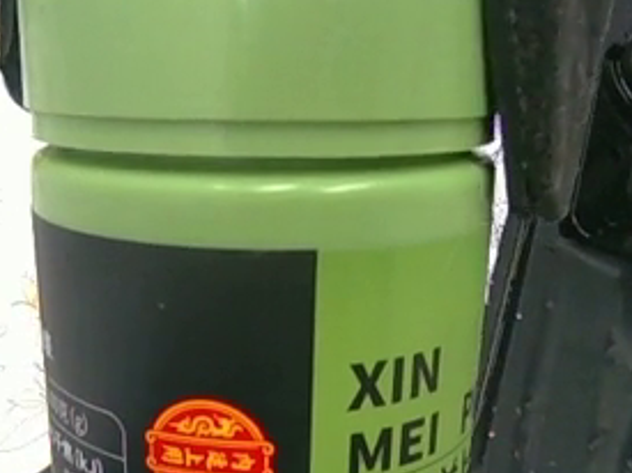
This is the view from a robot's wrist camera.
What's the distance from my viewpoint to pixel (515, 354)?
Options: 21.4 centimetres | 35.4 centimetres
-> 35.4 centimetres
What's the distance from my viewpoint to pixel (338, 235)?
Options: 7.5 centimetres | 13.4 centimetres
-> 7.5 centimetres
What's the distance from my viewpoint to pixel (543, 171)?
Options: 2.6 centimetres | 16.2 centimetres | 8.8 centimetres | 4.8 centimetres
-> 8.8 centimetres
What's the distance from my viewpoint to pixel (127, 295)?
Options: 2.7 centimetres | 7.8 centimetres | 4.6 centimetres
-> 7.8 centimetres
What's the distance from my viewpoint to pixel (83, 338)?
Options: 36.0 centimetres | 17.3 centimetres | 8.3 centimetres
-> 8.3 centimetres
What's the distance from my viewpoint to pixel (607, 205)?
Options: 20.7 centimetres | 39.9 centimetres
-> 39.9 centimetres
